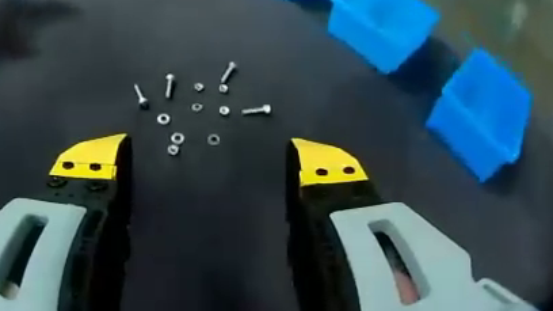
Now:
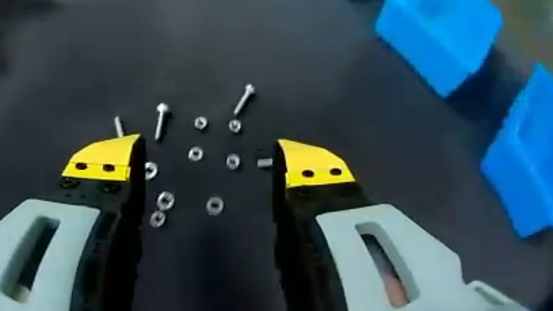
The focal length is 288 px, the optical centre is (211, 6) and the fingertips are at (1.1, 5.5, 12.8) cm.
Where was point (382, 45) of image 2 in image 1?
[334, 40]
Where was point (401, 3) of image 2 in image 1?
[348, 8]
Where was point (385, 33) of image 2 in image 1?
[336, 31]
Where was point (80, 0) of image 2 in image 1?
[87, 14]
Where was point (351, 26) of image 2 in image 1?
[309, 28]
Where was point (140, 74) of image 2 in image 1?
[136, 75]
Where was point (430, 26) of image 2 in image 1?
[373, 24]
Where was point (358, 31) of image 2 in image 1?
[314, 32]
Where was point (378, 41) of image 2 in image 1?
[331, 38]
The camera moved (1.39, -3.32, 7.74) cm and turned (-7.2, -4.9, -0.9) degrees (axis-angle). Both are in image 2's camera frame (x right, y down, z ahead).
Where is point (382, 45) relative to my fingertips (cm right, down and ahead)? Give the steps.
Same point in image 1: (334, 40)
Lens distortion: significant, but it mostly cancels in the depth
Without the rotation = (334, 40) rotated by (7.2, 4.9, 0.9) degrees = (363, 6)
Disparity in y = 6 - 45 = -39 px
Pixels from centre = 6 - 6 = 0 px
Depth = (focal length · move down - pixels from centre · move ahead) / disparity = (288 · (-3.32) - 0 · 7.74) / (-39) = (-956.16 - 0) / (-39) = -956.16 / (-39) = 24.5 cm
Right of the camera ≈ 16.8 cm
Down from the camera ≈ 3.8 cm
From the fingertips = (right, down, depth) - fingertips = (16.8, 3.8, 24.5) - (1.1, 5.5, 12.8) = (15.7, -1.7, 11.7) cm
If I closed now, would that point be between the fingertips? no
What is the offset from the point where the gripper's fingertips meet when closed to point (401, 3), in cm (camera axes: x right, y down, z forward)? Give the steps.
Same point in image 1: (348, 8)
Lens distortion: significant, but it mostly cancels in the depth
Without the rotation = (348, 8) rotated by (7.2, 4.9, 0.9) degrees = (381, -27)
Disparity in y = -27 - 3 = -30 px
Pixels from centre = -27 - 6 = -33 px
Depth = (focal length · move down - pixels from centre · move ahead) / disparity = (288 · (-3.32) - (-33) · 7.74) / (-30) = (-956.16 - (-255.42)) / (-30) = -700.74 / (-30) = 23.4 cm
Right of the camera ≈ 18.3 cm
Down from the camera ≈ -0.3 cm
From the fingertips = (right, down, depth) - fingertips = (18.3, -0.3, 23.4) - (1.1, 5.5, 12.8) = (17.2, -5.8, 10.6) cm
If I closed now, would that point be between the fingertips? no
